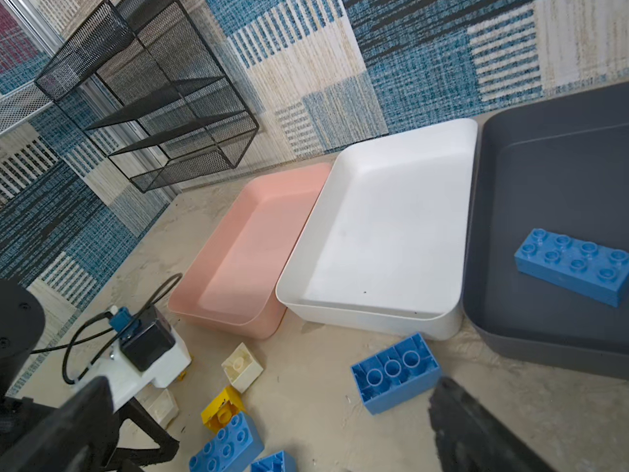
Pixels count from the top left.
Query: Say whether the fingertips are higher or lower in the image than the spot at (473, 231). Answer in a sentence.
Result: The fingertips are lower in the image.
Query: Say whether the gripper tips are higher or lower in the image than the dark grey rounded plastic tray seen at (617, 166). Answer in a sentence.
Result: The gripper tips are lower in the image.
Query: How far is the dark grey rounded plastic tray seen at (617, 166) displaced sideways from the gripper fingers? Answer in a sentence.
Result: To line the gripper up with the dark grey rounded plastic tray, it needs to move 31.8 cm right.
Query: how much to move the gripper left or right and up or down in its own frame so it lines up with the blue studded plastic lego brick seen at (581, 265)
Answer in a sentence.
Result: The alignment correction needed for the blue studded plastic lego brick seen at (581, 265) in the gripper's own frame is 22.5 cm right and 5.4 cm down.
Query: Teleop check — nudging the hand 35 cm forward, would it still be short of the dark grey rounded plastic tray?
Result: nope
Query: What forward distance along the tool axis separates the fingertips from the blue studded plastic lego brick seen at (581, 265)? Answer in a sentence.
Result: The axial distance from the jaws to the blue studded plastic lego brick seen at (581, 265) is 13.0 cm.
